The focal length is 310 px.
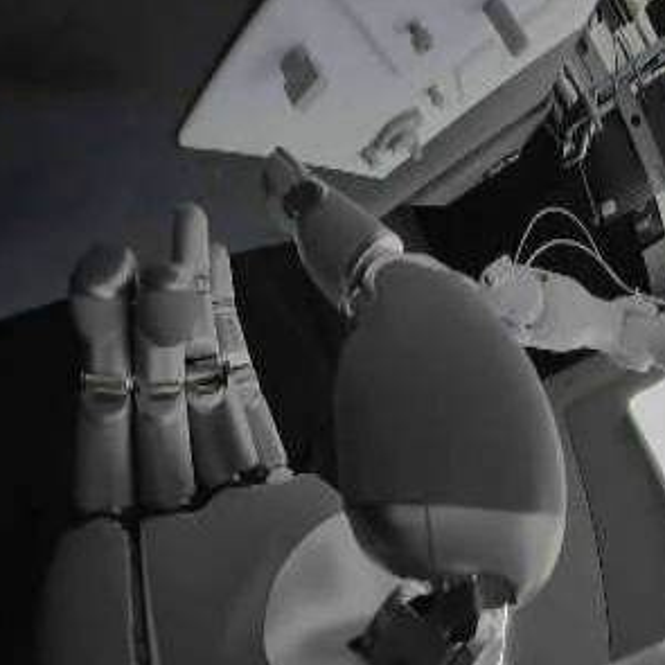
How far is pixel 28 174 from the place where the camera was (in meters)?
0.095

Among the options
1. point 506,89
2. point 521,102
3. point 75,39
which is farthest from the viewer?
point 521,102

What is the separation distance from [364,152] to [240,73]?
204 millimetres

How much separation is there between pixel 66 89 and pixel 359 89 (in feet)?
0.640

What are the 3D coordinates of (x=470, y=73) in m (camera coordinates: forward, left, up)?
(0.250, -0.146, 0.204)

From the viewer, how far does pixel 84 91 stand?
87mm

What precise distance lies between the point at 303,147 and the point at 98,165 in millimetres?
164

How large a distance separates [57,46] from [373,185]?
49.4 cm

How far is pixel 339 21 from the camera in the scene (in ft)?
0.433

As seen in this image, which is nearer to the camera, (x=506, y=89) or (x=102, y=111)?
(x=102, y=111)

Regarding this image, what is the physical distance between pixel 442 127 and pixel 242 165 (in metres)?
0.320

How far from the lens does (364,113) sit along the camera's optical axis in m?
0.242

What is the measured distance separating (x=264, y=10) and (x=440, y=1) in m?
0.108

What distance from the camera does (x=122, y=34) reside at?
0.079 m

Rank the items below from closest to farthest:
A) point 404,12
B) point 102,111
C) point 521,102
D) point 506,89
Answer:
point 102,111
point 404,12
point 506,89
point 521,102

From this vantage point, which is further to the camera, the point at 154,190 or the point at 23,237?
the point at 154,190

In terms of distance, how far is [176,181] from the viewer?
188 millimetres

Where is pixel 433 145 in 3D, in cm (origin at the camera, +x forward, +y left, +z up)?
(48.3, -18.4, 25.8)

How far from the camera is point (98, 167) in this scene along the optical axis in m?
0.128

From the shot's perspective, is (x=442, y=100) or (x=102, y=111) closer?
(x=102, y=111)

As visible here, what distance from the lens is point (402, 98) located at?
249 mm

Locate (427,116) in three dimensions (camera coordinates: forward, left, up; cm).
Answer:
(32.1, -11.9, 20.3)

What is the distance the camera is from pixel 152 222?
21.1 cm
